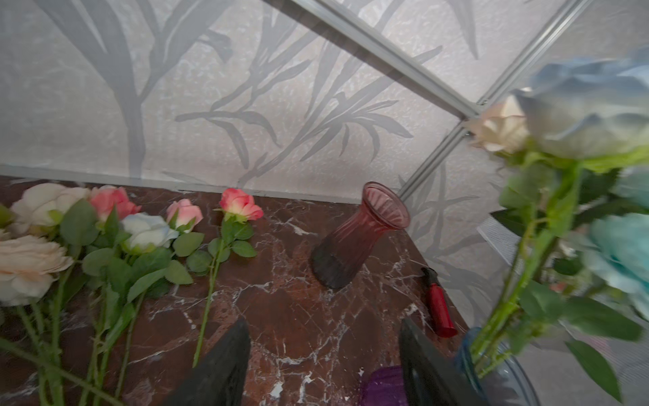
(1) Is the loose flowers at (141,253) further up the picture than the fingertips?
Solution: Yes.
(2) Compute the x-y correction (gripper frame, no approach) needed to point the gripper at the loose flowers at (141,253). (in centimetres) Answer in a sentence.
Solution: You'd move 25.8 cm left and 11.9 cm down.
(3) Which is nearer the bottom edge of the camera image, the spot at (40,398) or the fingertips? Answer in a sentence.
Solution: The spot at (40,398) is nearer the bottom of the camera image than the fingertips.
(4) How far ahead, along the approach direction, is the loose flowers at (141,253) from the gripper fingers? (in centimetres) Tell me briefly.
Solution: Approximately 20.1 cm.
